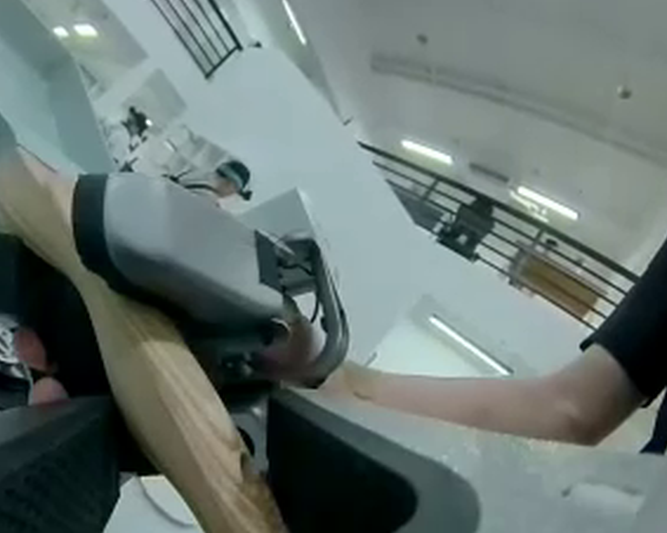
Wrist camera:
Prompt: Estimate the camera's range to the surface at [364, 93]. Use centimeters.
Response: Approx. 725 cm.

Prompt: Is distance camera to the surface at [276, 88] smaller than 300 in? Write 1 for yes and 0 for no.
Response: 1

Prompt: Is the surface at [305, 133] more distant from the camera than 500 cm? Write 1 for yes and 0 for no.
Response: 0

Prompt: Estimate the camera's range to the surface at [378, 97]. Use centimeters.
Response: Approx. 738 cm.

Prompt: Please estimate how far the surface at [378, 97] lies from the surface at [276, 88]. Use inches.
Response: Approx. 162 in.

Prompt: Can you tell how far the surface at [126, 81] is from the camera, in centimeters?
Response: Approx. 352 cm.

